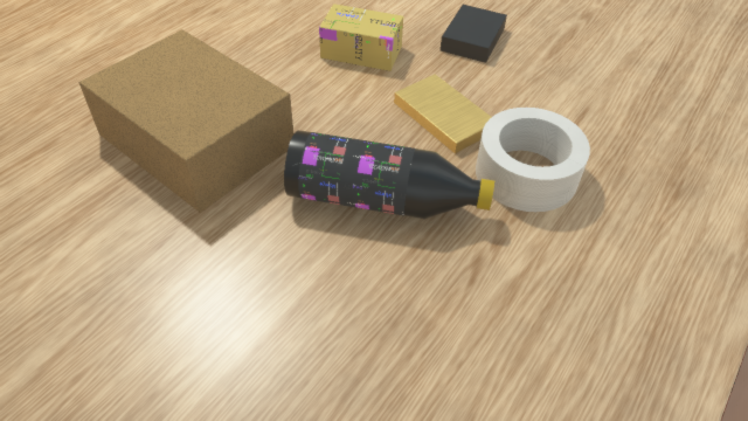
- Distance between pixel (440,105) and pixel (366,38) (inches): 5 in
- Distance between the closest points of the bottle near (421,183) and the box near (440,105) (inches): 2 in
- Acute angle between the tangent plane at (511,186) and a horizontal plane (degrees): 90°
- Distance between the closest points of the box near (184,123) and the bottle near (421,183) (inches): 1 in
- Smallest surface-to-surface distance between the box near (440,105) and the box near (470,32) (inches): 3 in
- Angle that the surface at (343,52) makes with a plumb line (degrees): 0°
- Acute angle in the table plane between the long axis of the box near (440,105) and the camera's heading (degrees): 39°
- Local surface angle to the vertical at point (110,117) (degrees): 0°
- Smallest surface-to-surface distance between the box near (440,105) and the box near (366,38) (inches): 2 in
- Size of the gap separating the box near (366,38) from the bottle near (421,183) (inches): 7 in
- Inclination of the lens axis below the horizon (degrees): 48°
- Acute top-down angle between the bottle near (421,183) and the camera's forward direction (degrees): 80°
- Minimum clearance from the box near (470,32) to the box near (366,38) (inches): 2 in
